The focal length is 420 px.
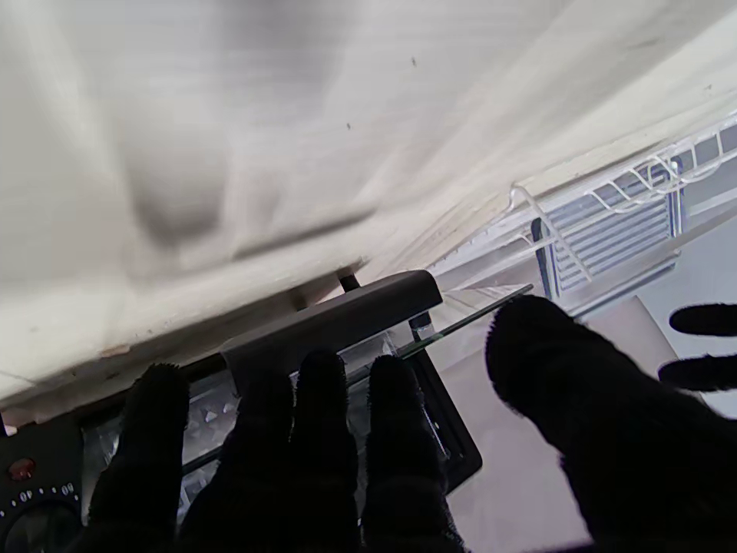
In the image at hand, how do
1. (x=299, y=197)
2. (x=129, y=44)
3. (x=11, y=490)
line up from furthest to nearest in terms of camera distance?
(x=11, y=490) → (x=299, y=197) → (x=129, y=44)

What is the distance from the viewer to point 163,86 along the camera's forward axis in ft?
0.254

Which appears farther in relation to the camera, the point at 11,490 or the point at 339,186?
the point at 11,490

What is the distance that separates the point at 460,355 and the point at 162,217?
713 millimetres

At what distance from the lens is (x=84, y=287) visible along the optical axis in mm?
145

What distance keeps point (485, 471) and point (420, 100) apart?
707 mm

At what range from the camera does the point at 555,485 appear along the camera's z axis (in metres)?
0.734

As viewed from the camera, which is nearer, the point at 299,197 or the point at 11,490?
the point at 299,197

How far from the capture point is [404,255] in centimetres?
47.0

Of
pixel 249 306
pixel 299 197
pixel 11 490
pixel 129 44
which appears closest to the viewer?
pixel 129 44

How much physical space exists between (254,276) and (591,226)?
44.2 centimetres

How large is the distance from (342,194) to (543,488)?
734 mm

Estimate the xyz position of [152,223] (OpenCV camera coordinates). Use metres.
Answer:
(-0.067, -0.017, 0.125)

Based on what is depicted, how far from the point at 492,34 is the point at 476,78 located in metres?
0.021

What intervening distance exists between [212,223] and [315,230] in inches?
2.99

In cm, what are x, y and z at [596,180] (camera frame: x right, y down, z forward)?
(24.9, -10.5, 48.4)

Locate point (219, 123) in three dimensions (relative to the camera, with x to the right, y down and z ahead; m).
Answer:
(-0.035, -0.036, 0.097)

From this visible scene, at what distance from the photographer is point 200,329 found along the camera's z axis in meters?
0.314

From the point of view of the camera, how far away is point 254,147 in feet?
0.373

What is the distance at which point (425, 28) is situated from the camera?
102mm

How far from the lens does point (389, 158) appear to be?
169 millimetres

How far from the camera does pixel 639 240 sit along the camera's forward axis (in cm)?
55.8

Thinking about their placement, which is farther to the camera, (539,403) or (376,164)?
(376,164)
